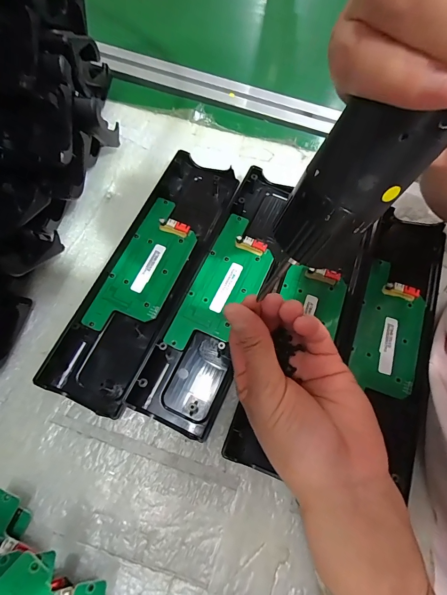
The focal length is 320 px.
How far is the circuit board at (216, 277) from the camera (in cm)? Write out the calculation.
Edge pixels: (247, 219), (174, 348)
True span ~ 13.0 cm
Span in the image = sqrt((247 - 174)**2 + (348 - 219)**2) = 148 px
Distance = focal length * true span / span in the image = 320 * 13.0 / 148 = 28.1 cm
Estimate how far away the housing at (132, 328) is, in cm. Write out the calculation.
Edge pixels: (194, 163), (73, 401)
True span ~ 23.9 cm
Span in the image = sqrt((194 - 73)**2 + (401 - 163)**2) = 267 px
Distance = focal length * true span / span in the image = 320 * 23.9 / 267 = 28.6 cm
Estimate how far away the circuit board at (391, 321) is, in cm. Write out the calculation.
Edge pixels: (390, 263), (362, 387)
True span ~ 10.8 cm
Span in the image = sqrt((390 - 362)**2 + (387 - 263)**2) = 127 px
Distance = focal length * true span / span in the image = 320 * 10.8 / 127 = 27.2 cm
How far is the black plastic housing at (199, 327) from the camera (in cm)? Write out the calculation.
Edge pixels: (283, 186), (164, 424)
True span ~ 23.5 cm
Span in the image = sqrt((283 - 164)**2 + (424 - 186)**2) = 266 px
Distance = focal length * true span / span in the image = 320 * 23.5 / 266 = 28.3 cm
